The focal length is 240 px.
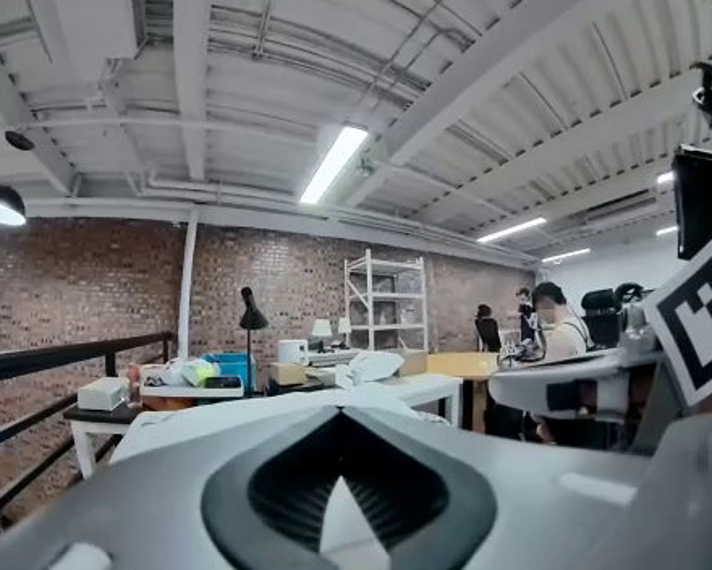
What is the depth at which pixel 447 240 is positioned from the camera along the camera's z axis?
464.6 centimetres

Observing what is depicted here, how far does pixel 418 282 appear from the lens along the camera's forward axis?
4069 millimetres

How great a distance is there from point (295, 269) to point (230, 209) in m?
1.212

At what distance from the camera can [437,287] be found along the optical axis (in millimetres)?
4537

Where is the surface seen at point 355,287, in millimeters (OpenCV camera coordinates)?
(-10, 36, 3670)

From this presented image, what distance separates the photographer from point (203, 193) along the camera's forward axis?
8.127 feet

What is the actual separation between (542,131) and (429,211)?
2100 millimetres

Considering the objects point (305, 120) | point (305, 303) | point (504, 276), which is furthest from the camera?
point (504, 276)

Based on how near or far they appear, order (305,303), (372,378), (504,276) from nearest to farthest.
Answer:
(372,378), (305,303), (504,276)

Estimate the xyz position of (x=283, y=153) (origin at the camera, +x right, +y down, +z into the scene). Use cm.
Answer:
(-79.6, -150.7, 251.3)

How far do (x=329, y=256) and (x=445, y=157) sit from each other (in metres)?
2.066

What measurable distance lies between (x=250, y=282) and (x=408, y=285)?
251.4 centimetres

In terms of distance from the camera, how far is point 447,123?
1.789 m

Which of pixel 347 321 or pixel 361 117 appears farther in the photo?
pixel 347 321

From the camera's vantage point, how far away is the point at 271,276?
3.138m

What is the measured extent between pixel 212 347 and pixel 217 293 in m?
0.669

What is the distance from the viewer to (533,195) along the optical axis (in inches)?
139.81

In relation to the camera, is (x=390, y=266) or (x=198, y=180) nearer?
(x=198, y=180)

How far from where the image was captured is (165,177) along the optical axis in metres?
2.483

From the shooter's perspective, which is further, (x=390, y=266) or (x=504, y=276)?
(x=504, y=276)

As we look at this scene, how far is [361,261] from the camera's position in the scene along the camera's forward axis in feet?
10.884

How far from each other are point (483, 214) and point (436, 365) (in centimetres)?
375.5

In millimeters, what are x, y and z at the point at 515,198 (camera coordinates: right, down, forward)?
(2710, -1457, 3694)
